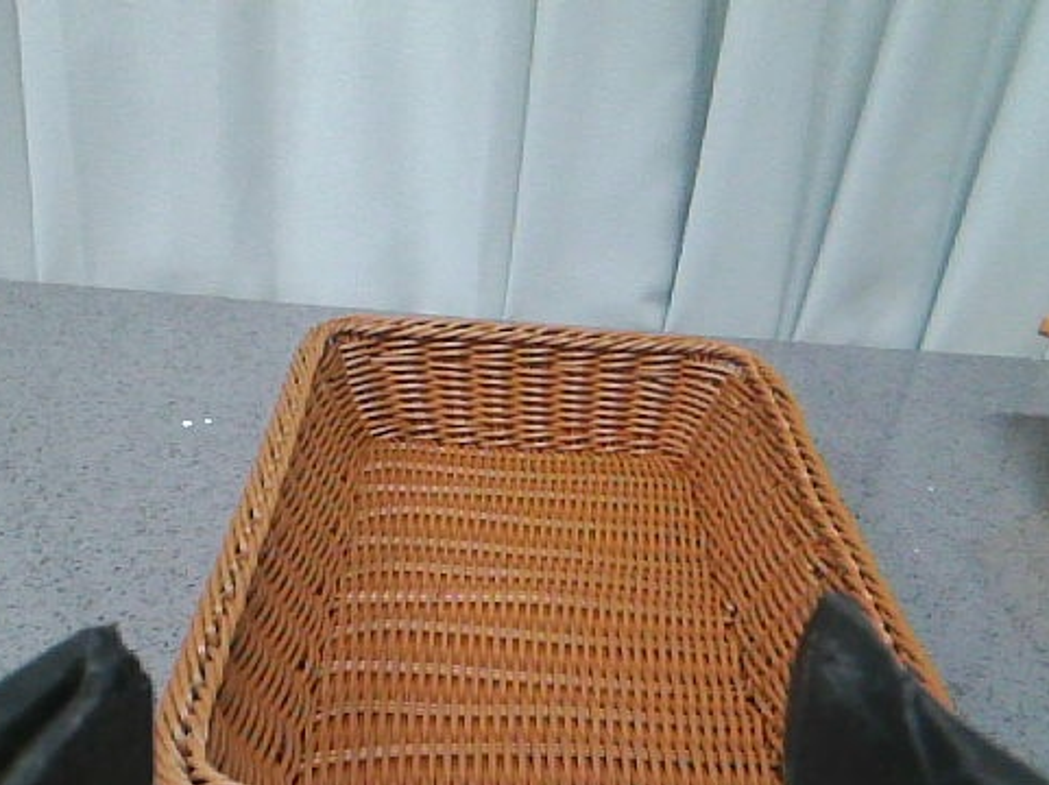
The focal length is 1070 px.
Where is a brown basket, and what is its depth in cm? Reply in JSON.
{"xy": [522, 576], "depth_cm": 47.2}
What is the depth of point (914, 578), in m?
0.519
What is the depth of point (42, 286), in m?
0.716
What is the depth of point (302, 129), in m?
0.680
